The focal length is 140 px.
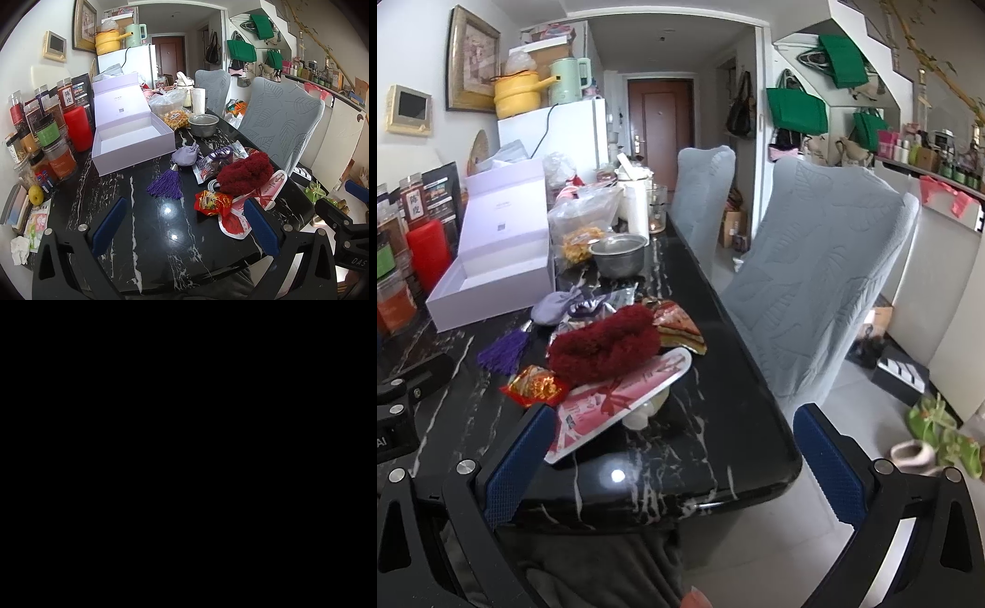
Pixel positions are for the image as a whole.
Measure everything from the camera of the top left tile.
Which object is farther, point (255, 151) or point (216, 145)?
point (216, 145)

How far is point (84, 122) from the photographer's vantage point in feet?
1.271

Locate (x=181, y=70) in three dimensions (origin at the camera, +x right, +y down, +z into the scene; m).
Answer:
(-0.059, -2.440, 3.542)

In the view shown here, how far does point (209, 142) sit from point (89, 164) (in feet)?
1.218

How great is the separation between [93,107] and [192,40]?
3.570 m

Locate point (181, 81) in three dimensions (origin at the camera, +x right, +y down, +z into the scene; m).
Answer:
(-0.011, -0.373, 0.640)

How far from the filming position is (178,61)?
3.351m

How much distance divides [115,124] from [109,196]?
12.02 inches

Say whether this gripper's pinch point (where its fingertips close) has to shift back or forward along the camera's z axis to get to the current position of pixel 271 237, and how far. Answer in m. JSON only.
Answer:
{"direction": "back", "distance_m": 0.070}

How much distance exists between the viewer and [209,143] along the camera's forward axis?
1.358 feet

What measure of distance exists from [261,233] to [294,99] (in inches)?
25.38

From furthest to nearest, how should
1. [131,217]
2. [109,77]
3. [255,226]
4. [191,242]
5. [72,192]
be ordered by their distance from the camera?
[109,77]
[72,192]
[131,217]
[191,242]
[255,226]

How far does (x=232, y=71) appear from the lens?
168.6cm

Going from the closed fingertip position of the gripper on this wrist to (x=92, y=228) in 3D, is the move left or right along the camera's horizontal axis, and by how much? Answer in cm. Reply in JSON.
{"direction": "left", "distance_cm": 5.4}

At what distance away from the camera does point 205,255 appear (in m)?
0.168

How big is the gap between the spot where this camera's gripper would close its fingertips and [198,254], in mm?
117

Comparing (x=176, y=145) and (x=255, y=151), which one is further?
(x=176, y=145)

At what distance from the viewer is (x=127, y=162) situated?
0.335 m

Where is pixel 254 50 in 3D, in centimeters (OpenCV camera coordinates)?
(104.5, -155.7, 145.0)

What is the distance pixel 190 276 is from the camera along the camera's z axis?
0.463ft

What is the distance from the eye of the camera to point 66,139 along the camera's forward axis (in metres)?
0.327

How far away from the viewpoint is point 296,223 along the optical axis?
0.180 metres

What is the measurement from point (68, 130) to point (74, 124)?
0.028 meters

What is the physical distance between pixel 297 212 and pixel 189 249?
0.725 ft

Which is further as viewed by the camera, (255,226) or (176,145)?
(176,145)

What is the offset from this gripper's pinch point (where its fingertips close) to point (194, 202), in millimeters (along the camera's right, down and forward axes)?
(20, 51, 121)

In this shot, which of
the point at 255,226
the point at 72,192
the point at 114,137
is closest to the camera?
the point at 255,226
